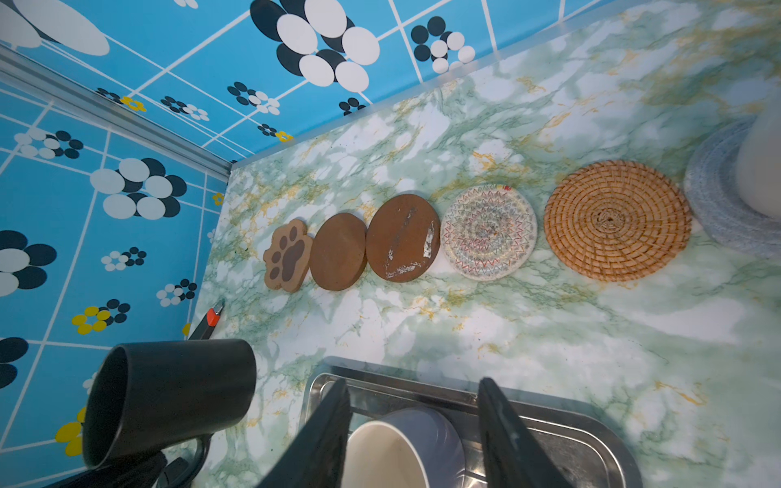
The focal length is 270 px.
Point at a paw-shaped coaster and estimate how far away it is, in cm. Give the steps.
Location: (286, 258)
Edges: (282, 288), (292, 220)
Size in pixels = sqrt((292 - 282)^2 + (288 - 220)^2) = 69 px
Physical size: about 11.2 cm
Depth = focal length * physical size / size in pixels = 270 * 11.2 / 69 = 43.8 cm
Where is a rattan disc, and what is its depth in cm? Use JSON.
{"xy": [616, 210], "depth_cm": 24.5}
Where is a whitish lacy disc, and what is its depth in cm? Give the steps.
Location: (489, 224)
Edges: (454, 267), (523, 197)
Size in pixels = sqrt((523 - 454)^2 + (267 - 197)^2) = 98 px
Physical size: about 10.1 cm
Depth = focal length * physical size / size in pixels = 270 * 10.1 / 98 = 27.8 cm
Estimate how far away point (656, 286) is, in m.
0.223
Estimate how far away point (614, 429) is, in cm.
21.1
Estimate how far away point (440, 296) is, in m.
0.312
